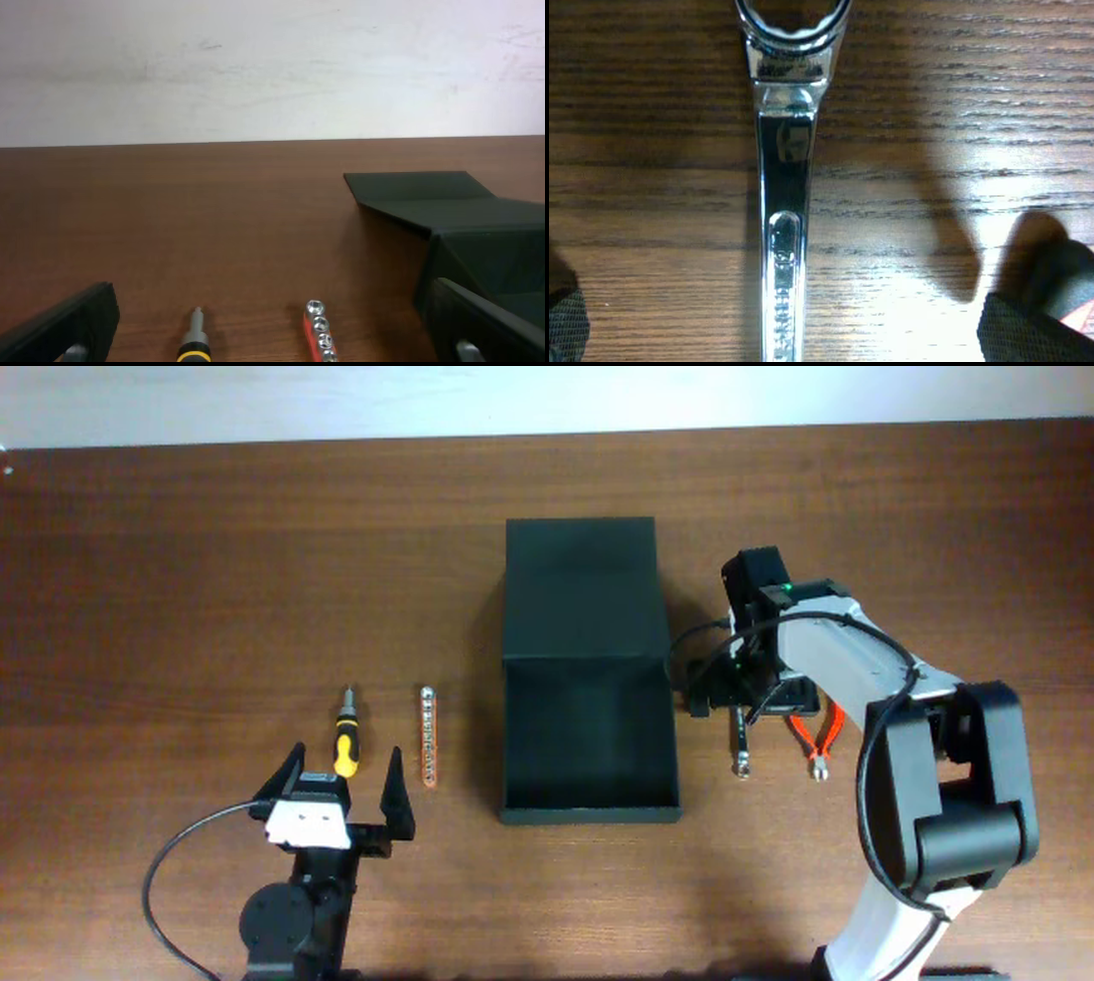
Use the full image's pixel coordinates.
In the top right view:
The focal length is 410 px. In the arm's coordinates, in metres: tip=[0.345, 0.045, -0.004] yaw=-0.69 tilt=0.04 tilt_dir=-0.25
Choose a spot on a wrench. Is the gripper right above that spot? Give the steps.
Wrench: pixel (786, 190)
Going straight down, the gripper lands at: (781, 307)
Offset right in the image ~ 0.001 m
Offset up in the image ~ 0.032 m
Image right, in the arm's axes = (cos(yaw), sin(yaw)) = (cos(-0.69), sin(-0.69)) = (0.771, -0.637)
Image up, in the arm's axes = (-sin(yaw), cos(yaw)) = (0.637, 0.771)
Move = offset right * image right + offset up * image up = 0.001 * (0.771, -0.637) + 0.032 * (0.637, 0.771) = (0.021, 0.024) m
New position = tip + move = (0.345, 0.045) + (0.021, 0.024) = (0.366, 0.069) m
Distance to move = sqrt(0.021**2 + 0.024**2) = 0.032 m
Lined up (within 0.02 m)? 0.032 >= 0.02, so no
